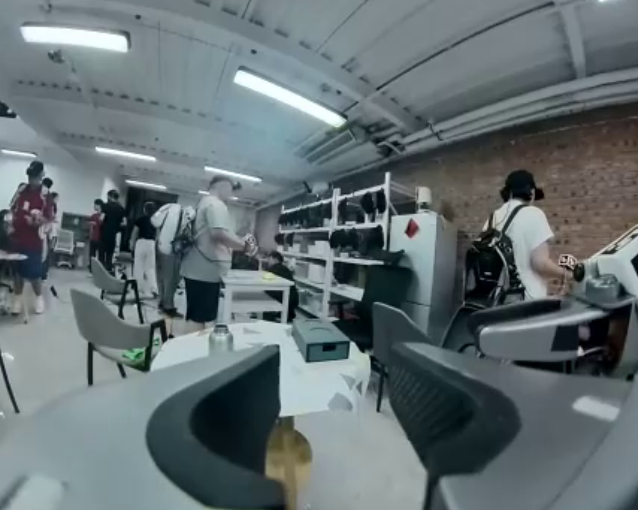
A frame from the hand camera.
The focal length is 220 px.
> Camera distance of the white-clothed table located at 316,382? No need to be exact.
Roughly 0.6 m from the viewpoint.
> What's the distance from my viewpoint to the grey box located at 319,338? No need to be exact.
I'd estimate 0.7 m.
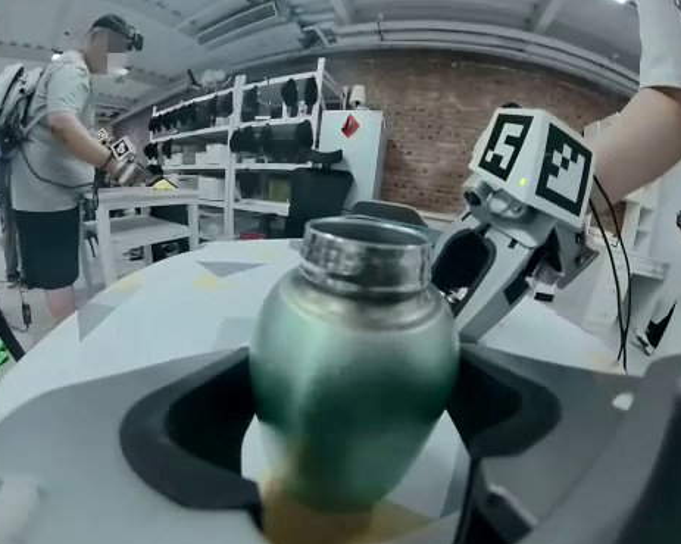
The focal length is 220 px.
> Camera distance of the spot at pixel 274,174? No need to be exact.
Roughly 2.2 m from the viewpoint.
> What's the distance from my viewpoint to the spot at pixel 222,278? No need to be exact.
I'd estimate 0.3 m.
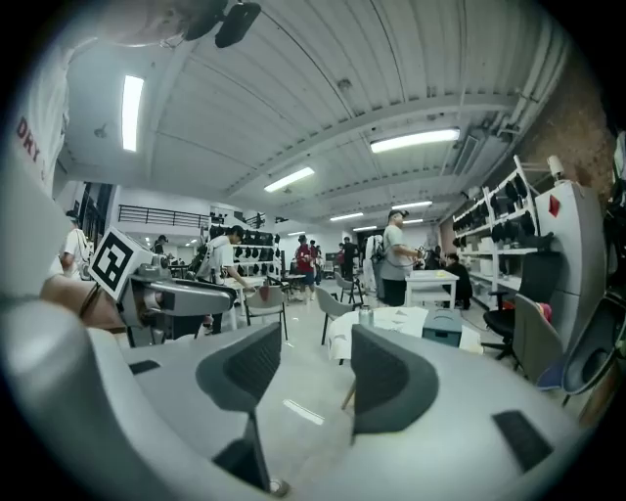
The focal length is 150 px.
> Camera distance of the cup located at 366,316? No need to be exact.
Roughly 0.6 m from the viewpoint.
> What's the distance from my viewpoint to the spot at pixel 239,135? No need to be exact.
I'd estimate 1.7 m.
